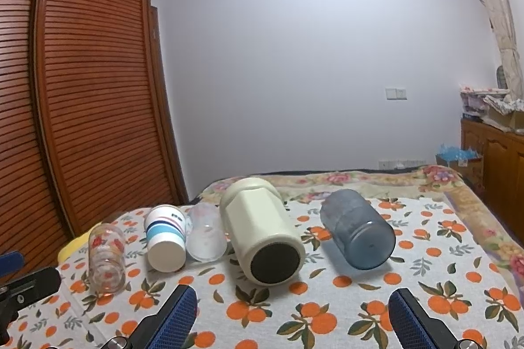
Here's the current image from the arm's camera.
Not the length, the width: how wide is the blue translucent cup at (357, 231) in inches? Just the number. 2.3
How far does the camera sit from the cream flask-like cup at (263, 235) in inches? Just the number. 10.3
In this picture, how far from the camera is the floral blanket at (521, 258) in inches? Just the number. 23.2
